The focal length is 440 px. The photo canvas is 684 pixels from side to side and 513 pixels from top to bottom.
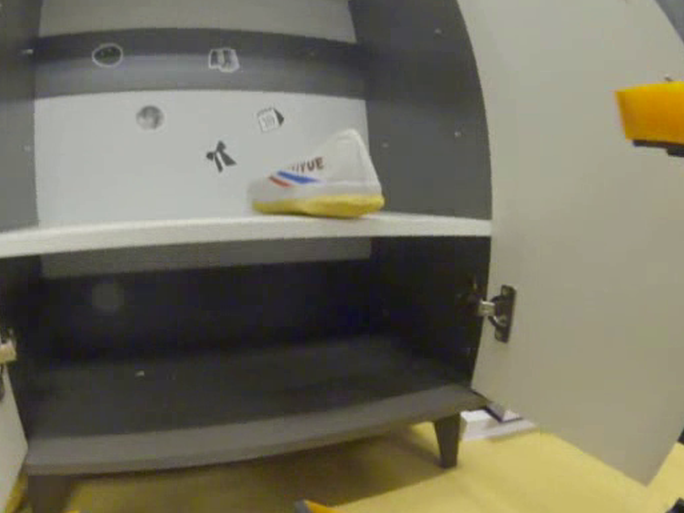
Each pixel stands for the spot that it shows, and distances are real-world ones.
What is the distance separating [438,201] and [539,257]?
154 millimetres

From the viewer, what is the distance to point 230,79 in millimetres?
508

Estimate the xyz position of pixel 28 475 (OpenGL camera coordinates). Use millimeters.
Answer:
(-232, -197, -225)

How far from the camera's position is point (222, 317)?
1.822 ft

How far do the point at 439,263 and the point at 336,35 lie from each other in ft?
1.34

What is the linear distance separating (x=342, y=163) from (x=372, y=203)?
0.04m

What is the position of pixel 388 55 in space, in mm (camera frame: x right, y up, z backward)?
(88, 316, -542)

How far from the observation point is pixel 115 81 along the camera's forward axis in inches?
17.11

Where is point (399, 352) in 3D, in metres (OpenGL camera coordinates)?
(0.080, -0.139, -0.550)

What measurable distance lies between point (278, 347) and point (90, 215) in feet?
1.01

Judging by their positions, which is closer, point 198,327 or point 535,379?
point 535,379

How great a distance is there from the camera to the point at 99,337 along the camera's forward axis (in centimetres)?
47.5

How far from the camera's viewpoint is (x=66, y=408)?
1.052 feet

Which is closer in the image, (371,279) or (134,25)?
(134,25)

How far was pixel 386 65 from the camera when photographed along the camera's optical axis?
55.3cm

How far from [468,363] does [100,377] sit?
421mm

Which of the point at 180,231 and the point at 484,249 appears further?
the point at 484,249

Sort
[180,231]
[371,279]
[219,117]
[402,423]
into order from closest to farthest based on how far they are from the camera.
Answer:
[180,231] → [402,423] → [219,117] → [371,279]

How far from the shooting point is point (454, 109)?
1.499ft

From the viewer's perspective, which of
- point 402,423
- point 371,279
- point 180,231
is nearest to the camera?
point 180,231

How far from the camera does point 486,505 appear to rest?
38.4 cm

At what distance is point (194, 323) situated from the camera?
1.760ft

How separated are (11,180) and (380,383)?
1.475 feet
